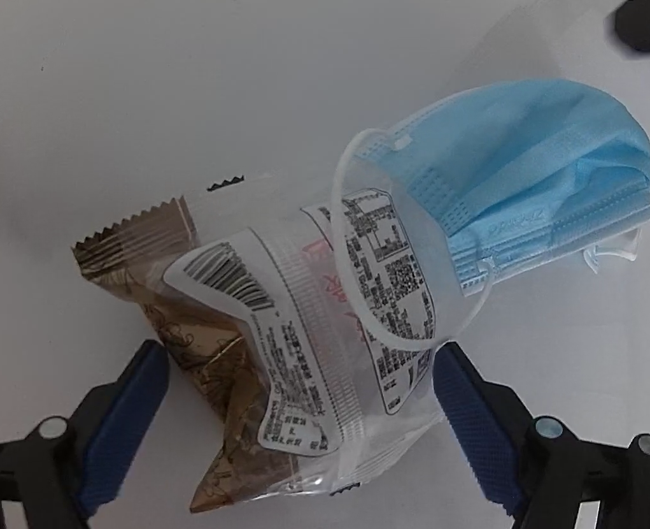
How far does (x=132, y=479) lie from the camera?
0.122 m

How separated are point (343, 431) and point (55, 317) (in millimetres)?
113

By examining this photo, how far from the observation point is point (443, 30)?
0.188 metres

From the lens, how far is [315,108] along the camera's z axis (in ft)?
0.529

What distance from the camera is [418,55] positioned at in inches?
7.09

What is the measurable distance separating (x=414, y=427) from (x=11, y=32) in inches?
10.54

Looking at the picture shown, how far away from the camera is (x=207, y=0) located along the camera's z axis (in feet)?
0.521

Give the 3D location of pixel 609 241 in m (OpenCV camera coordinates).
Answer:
(0.173, -0.012, 0.192)

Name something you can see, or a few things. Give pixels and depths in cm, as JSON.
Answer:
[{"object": "snack wrapper", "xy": [282, 345], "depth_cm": 10.4}]

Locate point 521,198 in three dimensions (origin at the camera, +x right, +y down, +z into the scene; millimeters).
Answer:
(69, -22, 125)

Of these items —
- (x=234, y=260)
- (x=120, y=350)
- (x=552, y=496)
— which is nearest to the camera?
(x=552, y=496)

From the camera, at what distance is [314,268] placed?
0.110 meters

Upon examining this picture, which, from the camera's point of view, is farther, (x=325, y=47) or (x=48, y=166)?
(x=325, y=47)

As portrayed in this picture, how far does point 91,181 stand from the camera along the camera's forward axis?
13.5 cm

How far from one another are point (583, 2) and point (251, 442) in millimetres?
423

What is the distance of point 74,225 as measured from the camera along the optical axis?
0.131 m

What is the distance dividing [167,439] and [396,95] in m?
0.178

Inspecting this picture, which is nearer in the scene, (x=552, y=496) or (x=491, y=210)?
(x=552, y=496)
